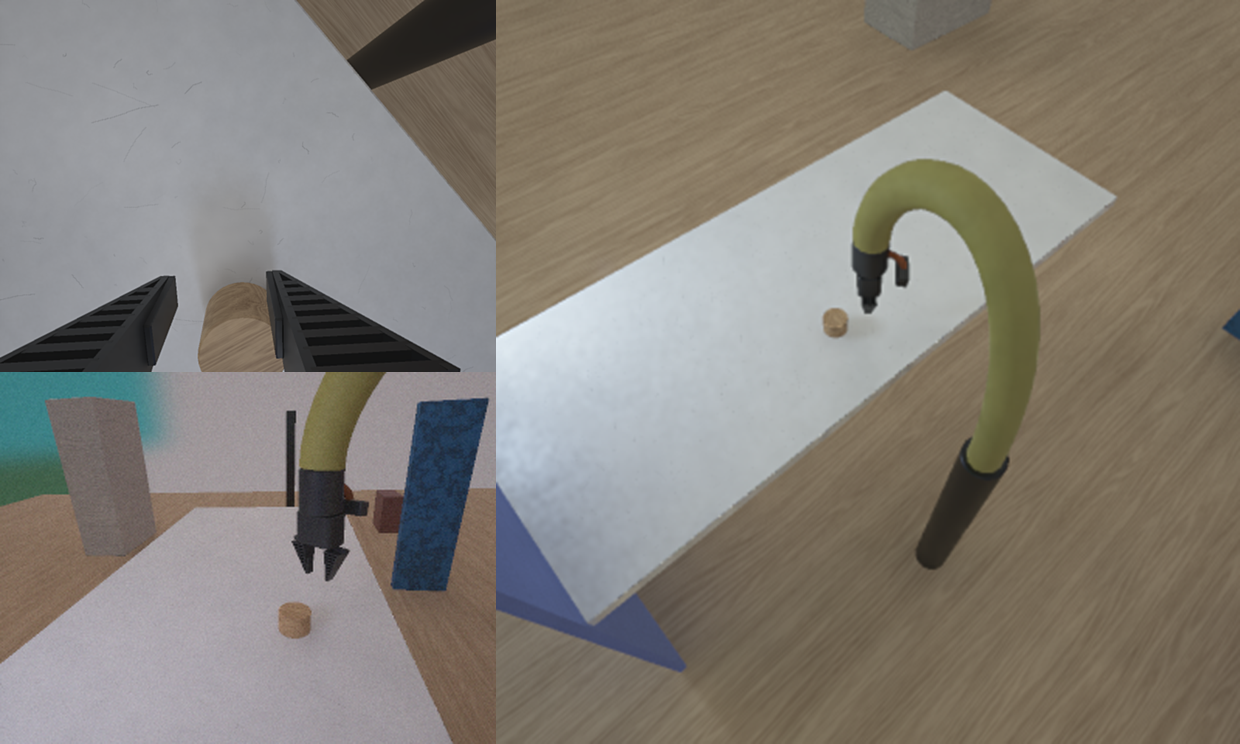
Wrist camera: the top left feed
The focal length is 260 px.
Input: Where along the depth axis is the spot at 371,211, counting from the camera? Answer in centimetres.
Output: 17.6
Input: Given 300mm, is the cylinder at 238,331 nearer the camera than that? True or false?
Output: true
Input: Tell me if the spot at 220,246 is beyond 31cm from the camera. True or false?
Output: false
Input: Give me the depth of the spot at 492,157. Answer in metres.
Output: 0.867
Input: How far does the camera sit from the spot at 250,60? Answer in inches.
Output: 6.2
